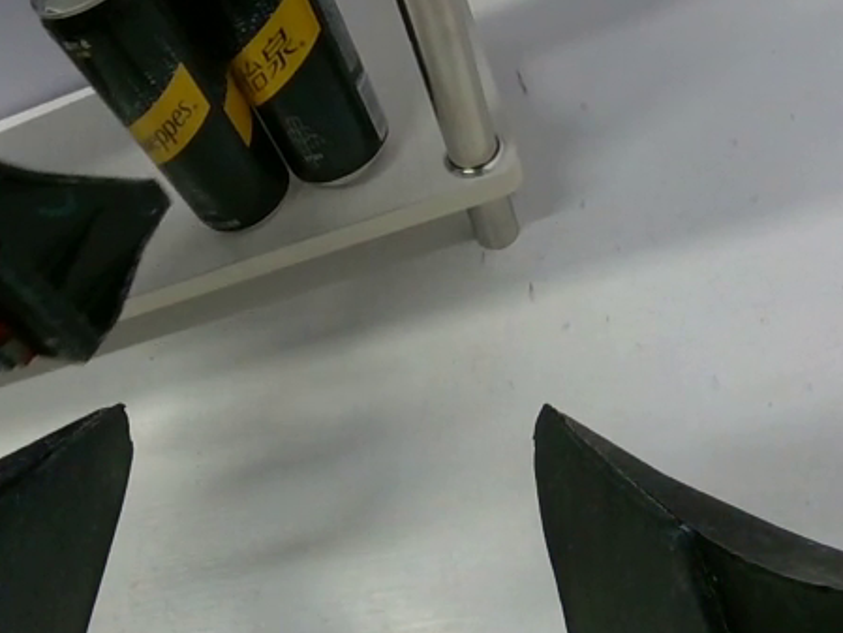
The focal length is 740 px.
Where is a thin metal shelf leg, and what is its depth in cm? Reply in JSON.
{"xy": [444, 61], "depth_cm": 31.2}
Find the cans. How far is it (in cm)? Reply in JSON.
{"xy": [162, 79], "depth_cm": 31.0}
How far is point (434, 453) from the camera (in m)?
0.369
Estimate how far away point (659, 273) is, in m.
0.375
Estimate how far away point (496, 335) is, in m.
0.390
